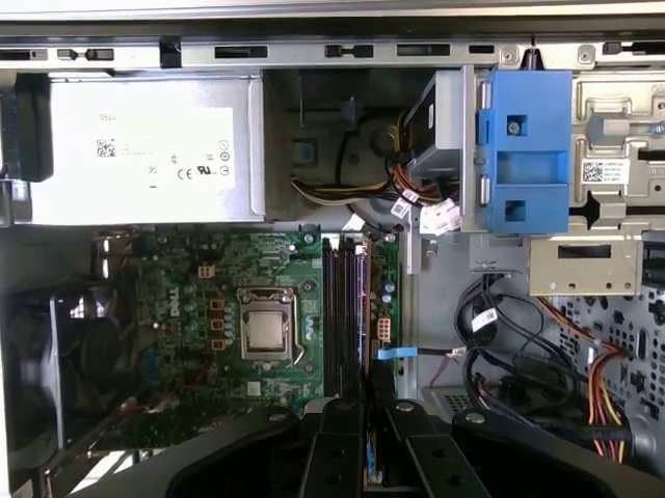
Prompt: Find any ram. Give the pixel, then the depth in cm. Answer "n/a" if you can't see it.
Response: 366,312, 36cm

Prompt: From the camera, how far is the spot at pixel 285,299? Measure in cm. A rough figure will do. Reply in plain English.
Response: The depth of the spot at pixel 285,299 is 37cm.

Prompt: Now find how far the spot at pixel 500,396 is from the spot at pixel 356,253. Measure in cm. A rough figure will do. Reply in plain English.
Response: The spot at pixel 500,396 lies at a distance from the spot at pixel 356,253 of about 18cm.

